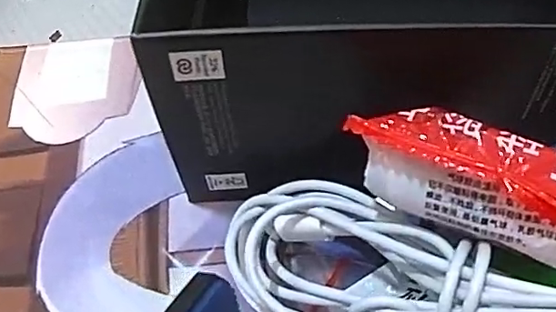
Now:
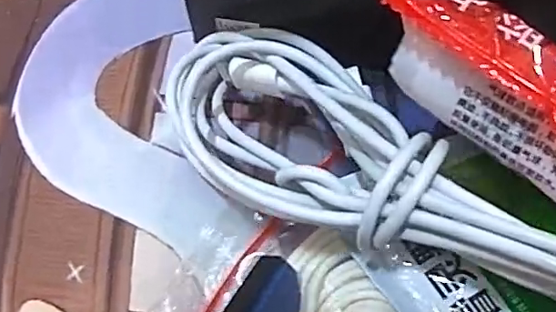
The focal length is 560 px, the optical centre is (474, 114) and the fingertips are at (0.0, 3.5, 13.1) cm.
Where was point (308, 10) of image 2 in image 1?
[282, 150]
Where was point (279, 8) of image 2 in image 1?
[258, 154]
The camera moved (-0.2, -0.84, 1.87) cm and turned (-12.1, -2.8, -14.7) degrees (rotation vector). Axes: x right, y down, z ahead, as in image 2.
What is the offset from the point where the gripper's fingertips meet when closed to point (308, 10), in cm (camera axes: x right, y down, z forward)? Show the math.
Same point in image 1: (282, 150)
Lens distortion: too large to triangulate
Estimated depth ~ 12.8 cm
Right of the camera ~ -4.0 cm
Down from the camera ~ -2.5 cm
Offset = (right, down, depth) - fingertips = (-4.0, -2.5, 12.8) - (0.0, 3.5, 13.1) = (-4.0, -6.0, -0.3) cm
Between the fingers? no
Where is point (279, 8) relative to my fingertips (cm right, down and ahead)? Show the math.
Same point in image 1: (258, 154)
Lens distortion: too large to triangulate
Estimated depth ~ 12.7 cm
Right of the camera ~ -4.7 cm
Down from the camera ~ -2.6 cm
Offset = (right, down, depth) - fingertips = (-4.7, -2.6, 12.7) - (0.0, 3.5, 13.1) = (-4.7, -6.1, -0.4) cm
Between the fingers? no
